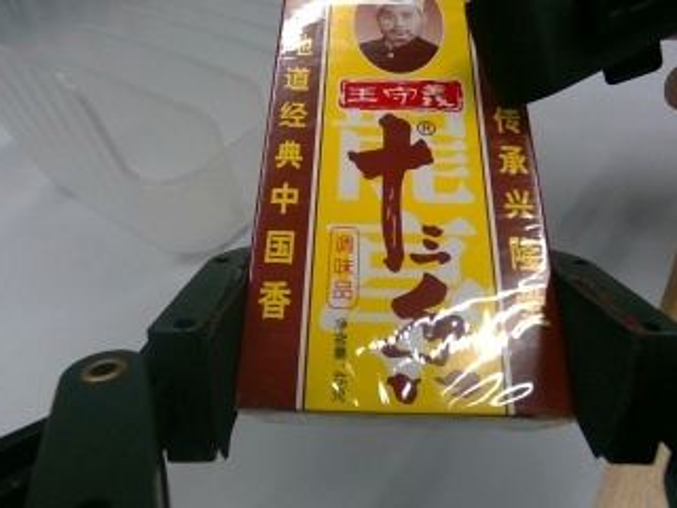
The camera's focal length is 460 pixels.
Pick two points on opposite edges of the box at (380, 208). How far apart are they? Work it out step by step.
True span: about 5.2 cm
Opposite edges: (259, 208), (540, 208)
Span in the image = 540 - 259 = 281 px
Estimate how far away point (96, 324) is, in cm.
18.8
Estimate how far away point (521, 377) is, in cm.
7.5
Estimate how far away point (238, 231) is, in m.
0.211
